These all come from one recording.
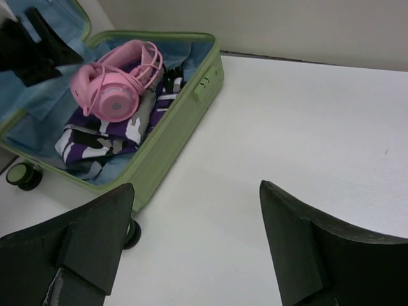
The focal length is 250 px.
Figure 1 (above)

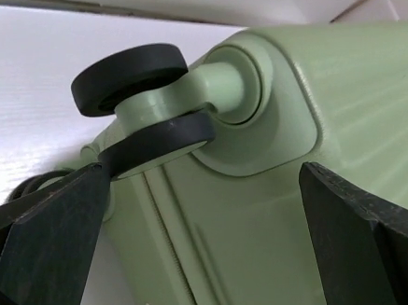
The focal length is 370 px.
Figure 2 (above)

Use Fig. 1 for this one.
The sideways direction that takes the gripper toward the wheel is left.
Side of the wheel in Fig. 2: left.
